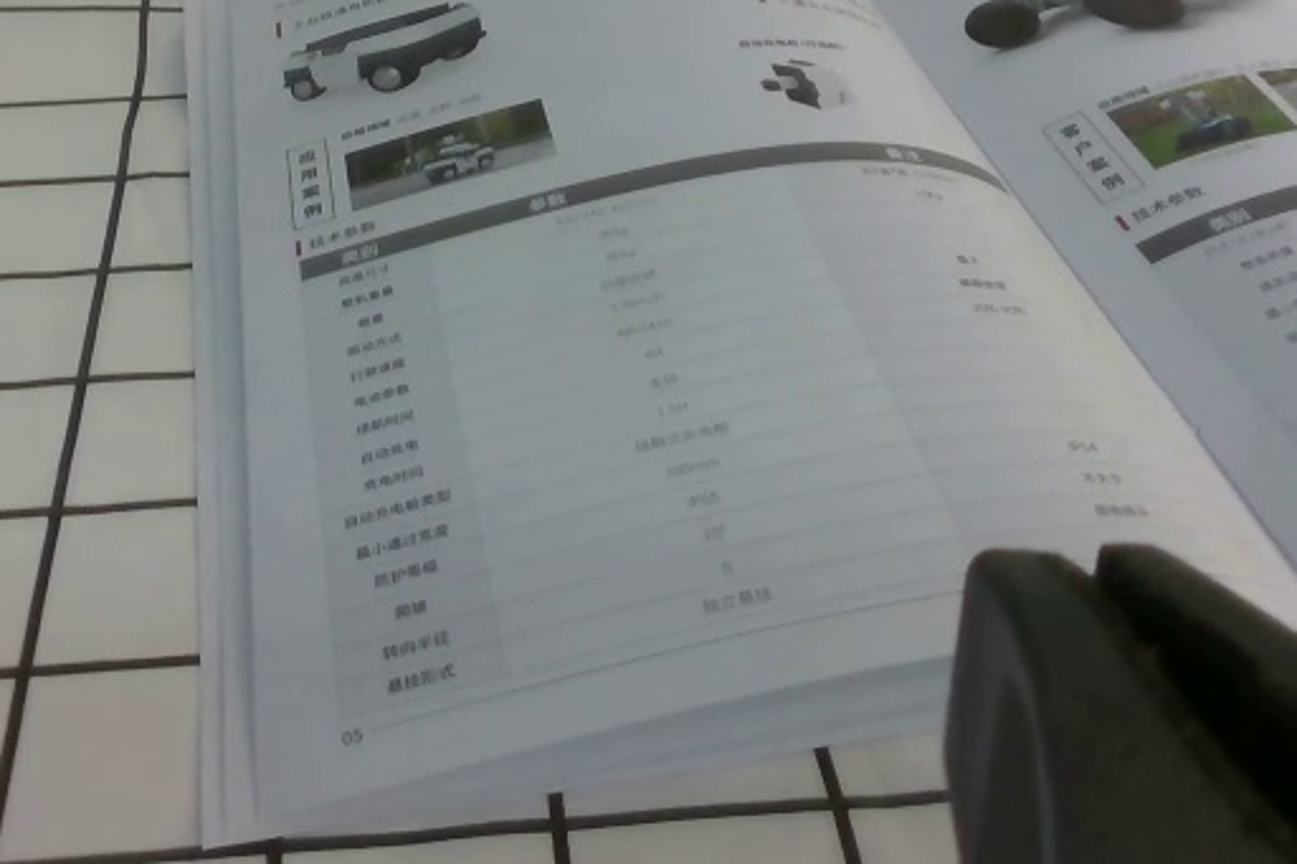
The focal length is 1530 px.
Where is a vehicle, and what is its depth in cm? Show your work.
Pixel: (388, 51)
Opposite edges: (284, 83), (482, 29)
Size in pixels = sqrt((482 - 284)^2 + (83 - 29)^2) = 205 px
Physical size: about 5.7 cm
Distance = focal length * physical size / size in pixels = 1530 * 5.7 / 205 = 42.5 cm
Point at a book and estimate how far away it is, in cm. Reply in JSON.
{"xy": [692, 269], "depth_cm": 33.5}
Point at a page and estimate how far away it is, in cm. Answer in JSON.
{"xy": [1131, 105], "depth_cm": 39.1}
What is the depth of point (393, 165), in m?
0.387
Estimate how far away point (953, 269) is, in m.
0.334
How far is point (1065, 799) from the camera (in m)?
0.081
